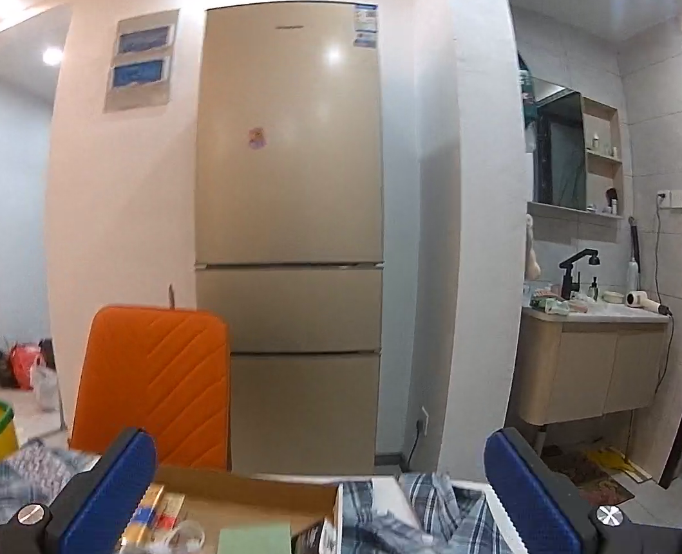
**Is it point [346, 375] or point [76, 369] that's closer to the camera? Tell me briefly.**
Point [346, 375] is in front.

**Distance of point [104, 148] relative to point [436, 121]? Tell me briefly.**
Somewhere around 1.37 metres.

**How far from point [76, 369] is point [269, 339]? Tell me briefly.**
Around 1.17 metres.

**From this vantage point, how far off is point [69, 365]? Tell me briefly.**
Somewhere near 1.52 metres.

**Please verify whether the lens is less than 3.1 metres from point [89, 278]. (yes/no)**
Yes.

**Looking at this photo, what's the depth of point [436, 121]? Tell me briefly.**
It's roughly 1.34 metres from the lens.

